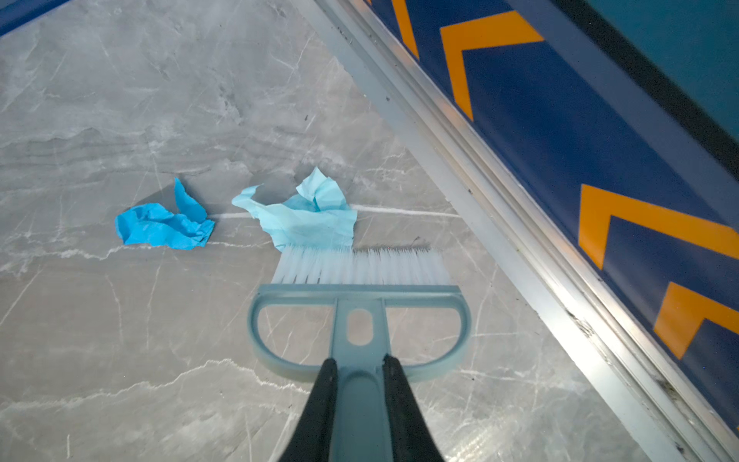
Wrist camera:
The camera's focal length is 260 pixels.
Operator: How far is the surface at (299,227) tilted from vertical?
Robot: 73 deg
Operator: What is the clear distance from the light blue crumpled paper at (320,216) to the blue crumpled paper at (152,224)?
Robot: 1.6 cm
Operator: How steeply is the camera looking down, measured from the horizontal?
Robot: 79 deg
